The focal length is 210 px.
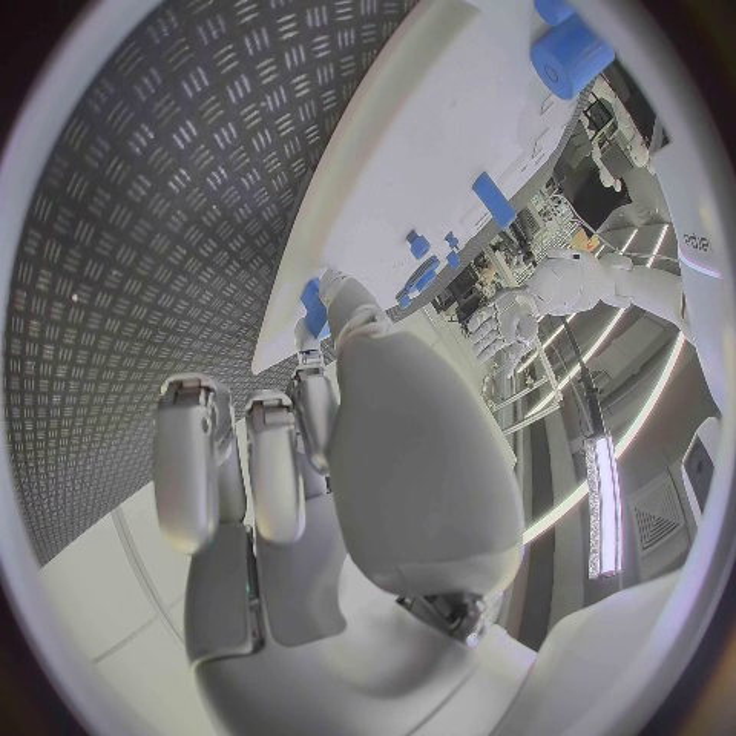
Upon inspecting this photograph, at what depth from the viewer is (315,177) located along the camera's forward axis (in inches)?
2.50

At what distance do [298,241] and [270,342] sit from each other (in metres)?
0.085

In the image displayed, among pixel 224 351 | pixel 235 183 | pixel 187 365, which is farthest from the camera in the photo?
pixel 224 351

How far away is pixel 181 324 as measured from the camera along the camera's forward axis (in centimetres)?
7.2

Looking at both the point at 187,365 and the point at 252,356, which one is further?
the point at 252,356

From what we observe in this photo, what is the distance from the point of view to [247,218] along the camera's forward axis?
6.1 cm

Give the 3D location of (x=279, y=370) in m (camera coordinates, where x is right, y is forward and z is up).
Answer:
(-0.091, 0.225, -0.003)

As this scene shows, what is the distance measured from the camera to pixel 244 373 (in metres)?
0.158

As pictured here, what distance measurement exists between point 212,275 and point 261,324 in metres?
0.056

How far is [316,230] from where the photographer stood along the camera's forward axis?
3.38 inches

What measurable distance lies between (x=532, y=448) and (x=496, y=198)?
10.016 feet

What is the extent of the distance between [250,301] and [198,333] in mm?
31

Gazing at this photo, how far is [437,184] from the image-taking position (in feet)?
0.339

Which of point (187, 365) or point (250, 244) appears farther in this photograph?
point (187, 365)

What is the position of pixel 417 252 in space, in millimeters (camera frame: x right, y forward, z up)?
(36, 121, 59)

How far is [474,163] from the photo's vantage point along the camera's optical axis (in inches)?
3.78

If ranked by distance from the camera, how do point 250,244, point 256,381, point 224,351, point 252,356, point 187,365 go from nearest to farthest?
point 250,244, point 187,365, point 224,351, point 252,356, point 256,381

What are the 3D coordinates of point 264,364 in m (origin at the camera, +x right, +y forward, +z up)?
(-0.086, 0.174, 0.002)

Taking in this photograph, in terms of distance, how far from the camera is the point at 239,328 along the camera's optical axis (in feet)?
0.360

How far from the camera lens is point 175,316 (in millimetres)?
66

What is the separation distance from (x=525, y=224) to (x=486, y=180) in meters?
0.797
